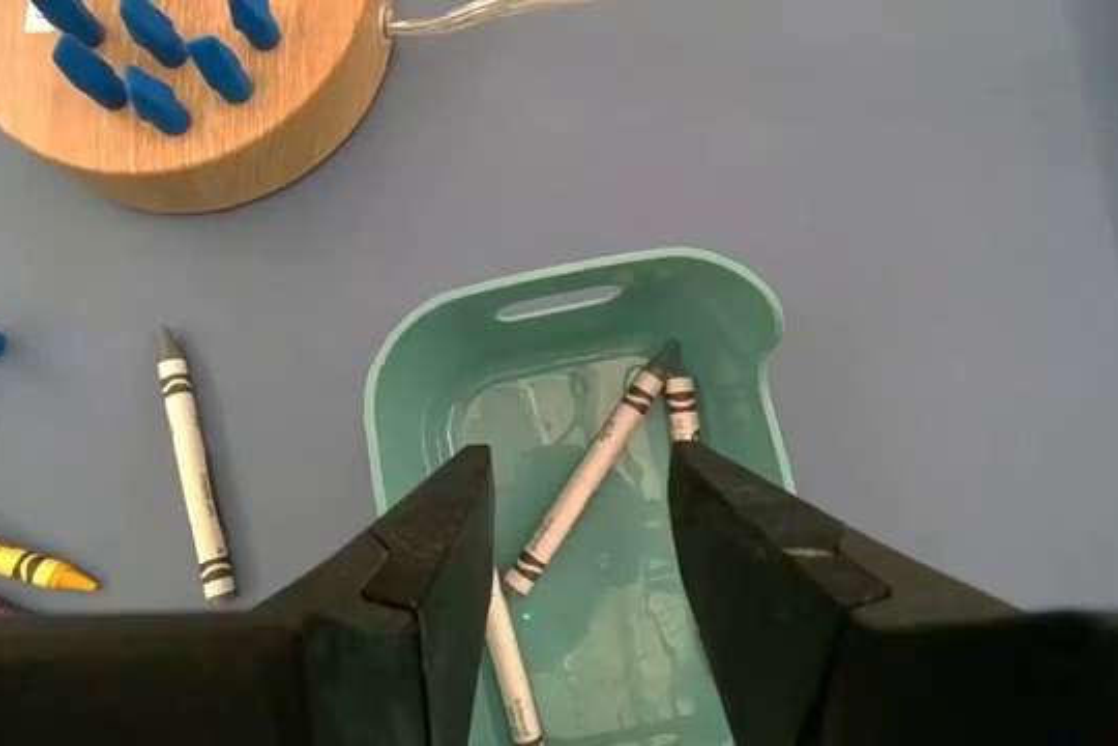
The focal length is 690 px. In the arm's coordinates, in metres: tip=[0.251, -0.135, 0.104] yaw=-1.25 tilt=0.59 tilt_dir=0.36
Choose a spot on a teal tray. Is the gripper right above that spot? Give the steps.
Teal tray: at (636, 543)
Spot straight below the gripper: (558, 507)
Error right in the image ~ 0.025 m
Error up in the image ~ -0.010 m
Image right, in the arm's axes = (cos(yaw), sin(yaw)) = (cos(-1.25), sin(-1.25)) = (0.315, -0.949)
Image up, in the arm's axes = (-sin(yaw), cos(yaw)) = (0.949, 0.315)
Move = error right * image right + error up * image up = 0.025 * (0.315, -0.949) + (-0.010) * (0.949, 0.315) = (-0.002, -0.027) m
Target = tip + move = (0.251, -0.135) + (-0.002, -0.027) = (0.249, -0.162) m
Length of the move = sqrt((-0.002)**2 + (-0.027)**2) = 0.027 m
Lined up (within 0.02 m)? 0.027 >= 0.02, so no
